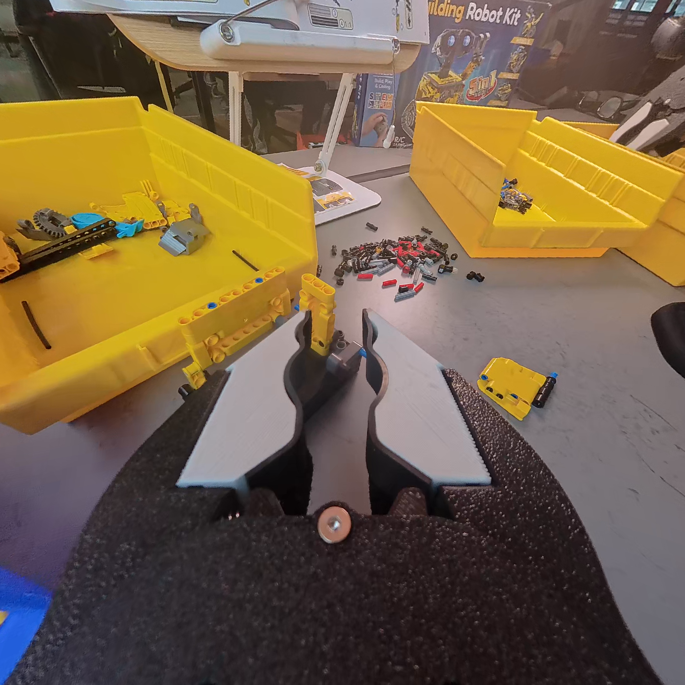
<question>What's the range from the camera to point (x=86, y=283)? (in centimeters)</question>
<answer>It's roughly 25.8 centimeters from the lens.</answer>
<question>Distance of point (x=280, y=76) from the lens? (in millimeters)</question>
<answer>1364 millimeters, roughly.</answer>
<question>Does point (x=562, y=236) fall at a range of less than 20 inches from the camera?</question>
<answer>yes</answer>
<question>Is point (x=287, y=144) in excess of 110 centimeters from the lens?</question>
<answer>yes</answer>
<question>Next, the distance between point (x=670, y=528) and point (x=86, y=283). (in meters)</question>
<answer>Around 0.463 meters.</answer>
